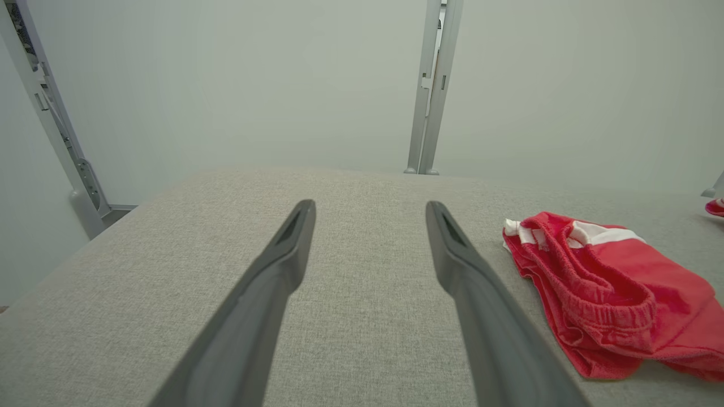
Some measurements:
**I need to know if the surface at [616, 80] is closer than 1100 millimetres to the camera.**
yep

**I'd like the distance from the camera to the surface at [507, 86]. Answer in millimeters.**
705 millimetres

**Range to the surface at [182, 142]? Answer in millimeters.**
793 millimetres

**Depth of the surface at [373, 307] from the viewer? Answer in millimeters.**
236 millimetres

**How far is the surface at [507, 86] located from the surface at [413, 186]? Answer in millimeters.**
479 millimetres

